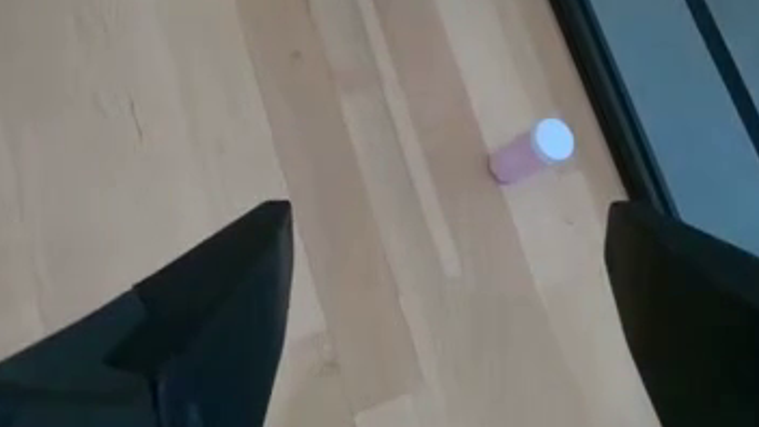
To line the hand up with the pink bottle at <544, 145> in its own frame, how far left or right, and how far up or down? right: 8.8 cm; down: 10.2 cm
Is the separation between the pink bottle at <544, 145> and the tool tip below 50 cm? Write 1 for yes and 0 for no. 1
